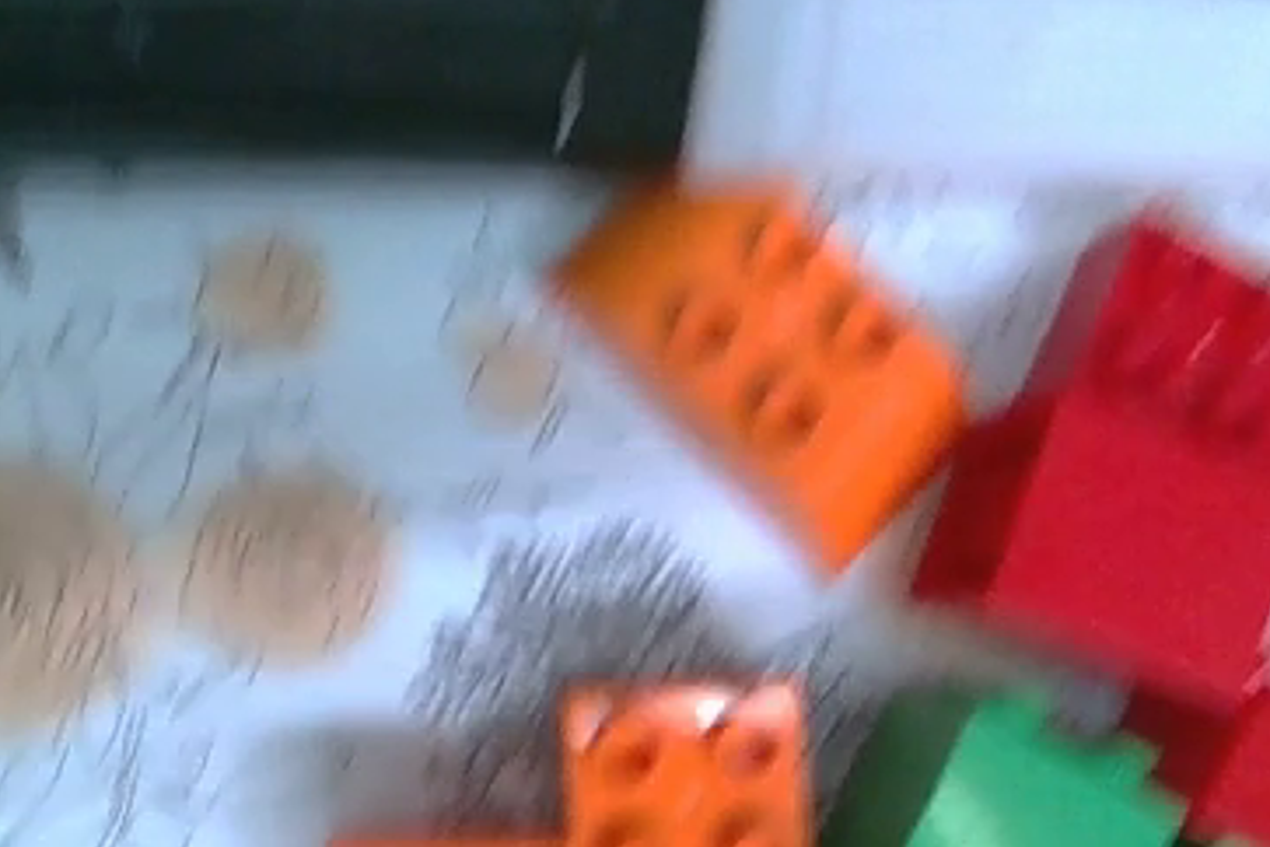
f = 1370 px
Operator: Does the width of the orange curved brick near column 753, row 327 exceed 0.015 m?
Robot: yes
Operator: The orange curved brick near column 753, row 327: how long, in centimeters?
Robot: 5.7 cm
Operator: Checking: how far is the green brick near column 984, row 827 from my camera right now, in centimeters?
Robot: 17.3 cm
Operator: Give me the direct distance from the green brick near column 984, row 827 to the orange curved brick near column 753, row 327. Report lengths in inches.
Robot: 2.8 in
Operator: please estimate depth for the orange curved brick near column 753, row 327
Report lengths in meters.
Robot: 0.187 m
